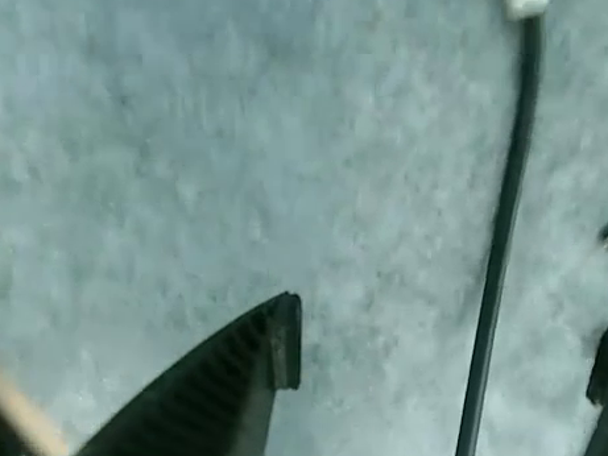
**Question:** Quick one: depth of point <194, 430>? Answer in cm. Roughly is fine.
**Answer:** Around 9 centimetres.

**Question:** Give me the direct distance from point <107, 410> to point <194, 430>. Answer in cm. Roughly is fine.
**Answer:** Looks like 12 centimetres.

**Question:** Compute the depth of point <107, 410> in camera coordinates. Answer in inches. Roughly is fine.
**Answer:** Maybe 8 inches.

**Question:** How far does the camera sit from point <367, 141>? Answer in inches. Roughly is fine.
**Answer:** 6 inches from the camera.

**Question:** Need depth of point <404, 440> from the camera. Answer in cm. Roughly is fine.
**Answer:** Point <404, 440> sits about 20 centimetres away.

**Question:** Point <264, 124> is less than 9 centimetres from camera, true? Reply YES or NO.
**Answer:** NO

